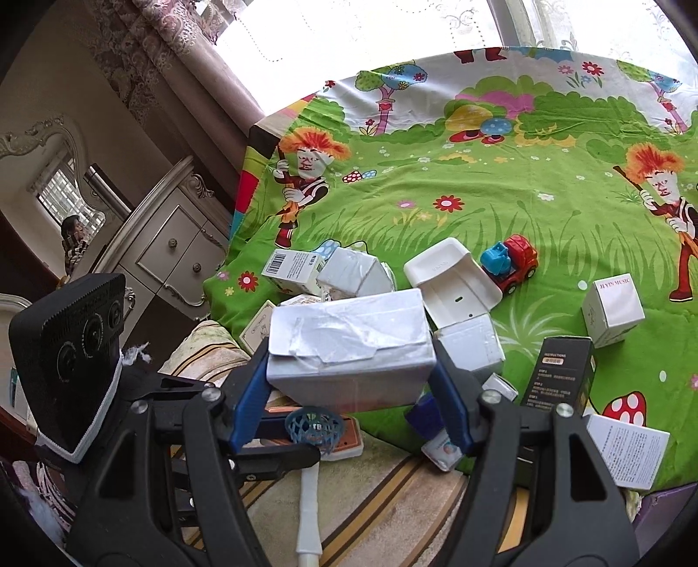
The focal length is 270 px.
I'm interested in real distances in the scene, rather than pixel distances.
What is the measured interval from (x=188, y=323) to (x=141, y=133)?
0.775 metres

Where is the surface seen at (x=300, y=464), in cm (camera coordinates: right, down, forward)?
(-2.8, 10.2, 11.3)

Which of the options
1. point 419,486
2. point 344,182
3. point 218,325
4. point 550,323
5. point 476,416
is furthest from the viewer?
point 344,182

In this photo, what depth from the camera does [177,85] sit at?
0.436 metres

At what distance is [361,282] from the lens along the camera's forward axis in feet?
0.611

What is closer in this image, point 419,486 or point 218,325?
point 419,486

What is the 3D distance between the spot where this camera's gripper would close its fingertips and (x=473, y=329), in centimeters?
9.8

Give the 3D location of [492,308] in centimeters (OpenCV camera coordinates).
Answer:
(12.2, 3.2, 21.1)

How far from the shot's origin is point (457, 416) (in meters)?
0.071

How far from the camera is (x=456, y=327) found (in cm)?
18.4

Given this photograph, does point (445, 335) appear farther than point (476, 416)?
Yes

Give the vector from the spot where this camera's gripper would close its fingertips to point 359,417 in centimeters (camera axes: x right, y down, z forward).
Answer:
(0.5, 8.8, 7.6)

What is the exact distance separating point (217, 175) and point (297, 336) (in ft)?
2.486

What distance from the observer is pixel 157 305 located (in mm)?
627

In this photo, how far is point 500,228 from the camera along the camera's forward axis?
25.7 cm

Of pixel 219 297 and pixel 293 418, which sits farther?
pixel 219 297

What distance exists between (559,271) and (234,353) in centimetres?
34.4

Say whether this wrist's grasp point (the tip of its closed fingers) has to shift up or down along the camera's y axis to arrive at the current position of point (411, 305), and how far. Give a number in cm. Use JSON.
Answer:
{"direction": "up", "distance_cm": 2.3}

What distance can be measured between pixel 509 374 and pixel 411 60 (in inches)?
23.21

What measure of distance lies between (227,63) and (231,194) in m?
0.402

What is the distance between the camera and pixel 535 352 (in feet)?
0.561

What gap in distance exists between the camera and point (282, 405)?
0.202m

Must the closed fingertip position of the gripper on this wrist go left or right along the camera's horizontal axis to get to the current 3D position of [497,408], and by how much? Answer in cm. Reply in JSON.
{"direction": "right", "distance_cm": 4.3}

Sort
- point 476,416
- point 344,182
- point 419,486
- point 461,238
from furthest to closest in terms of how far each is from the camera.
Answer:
1. point 344,182
2. point 461,238
3. point 419,486
4. point 476,416

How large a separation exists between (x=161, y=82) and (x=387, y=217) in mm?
686

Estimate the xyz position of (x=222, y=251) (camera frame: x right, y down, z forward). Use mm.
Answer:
(-415, -65, 783)

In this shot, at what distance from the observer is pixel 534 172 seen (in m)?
0.281
